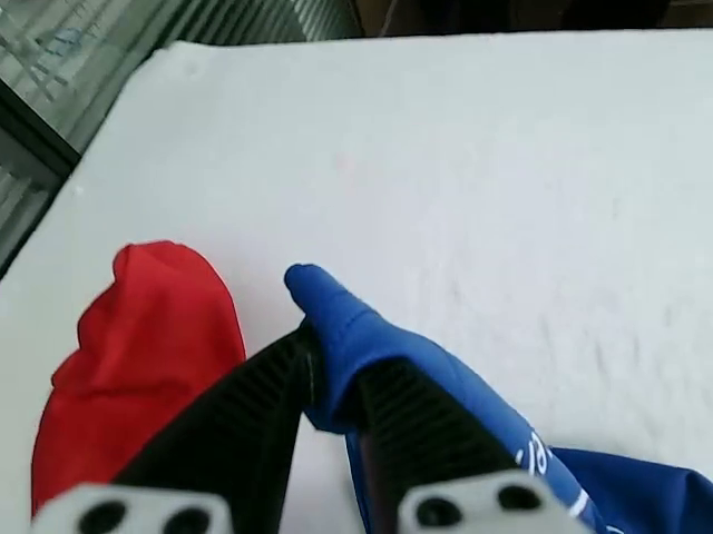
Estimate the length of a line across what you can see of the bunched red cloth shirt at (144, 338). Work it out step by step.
Physical size: about 16.9 cm
Opposite edges: (37, 436), (216, 274)
Apparent size = sqrt((216 - 37)^2 + (436 - 274)^2) = 241 px
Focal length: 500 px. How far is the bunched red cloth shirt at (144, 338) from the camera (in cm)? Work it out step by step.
Depth = focal length * physical size / apparent size = 500 * 16.9 / 241 = 35.1 cm
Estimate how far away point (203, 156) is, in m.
0.505
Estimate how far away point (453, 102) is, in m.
0.461
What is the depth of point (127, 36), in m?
0.644
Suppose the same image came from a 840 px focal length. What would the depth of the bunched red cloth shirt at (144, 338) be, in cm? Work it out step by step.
Depth = focal length * physical size / apparent size = 840 * 16.9 / 241 = 58.9 cm
